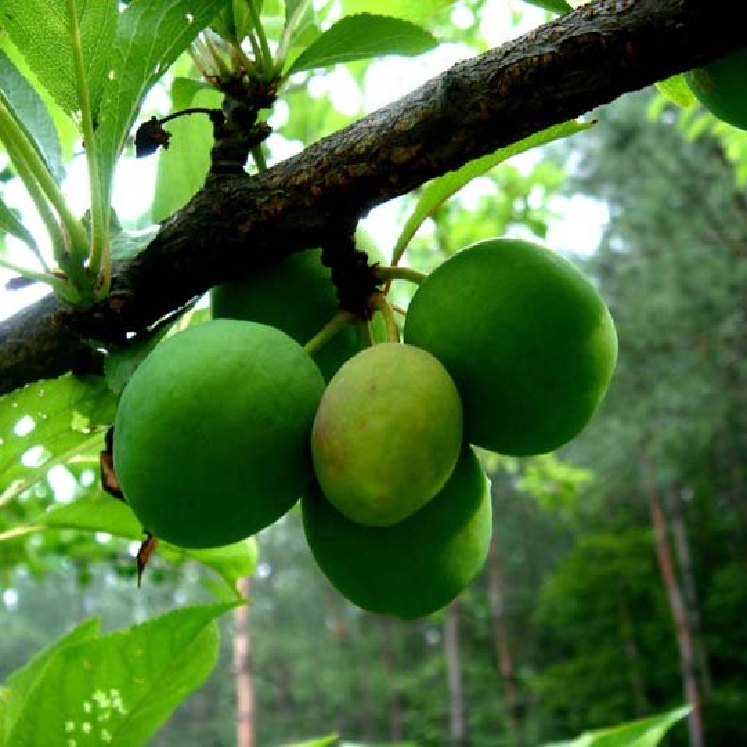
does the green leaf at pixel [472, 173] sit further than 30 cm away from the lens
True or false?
false
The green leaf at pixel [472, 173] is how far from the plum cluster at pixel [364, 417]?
5.0 cm
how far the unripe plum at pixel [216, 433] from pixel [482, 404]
4.3 cm
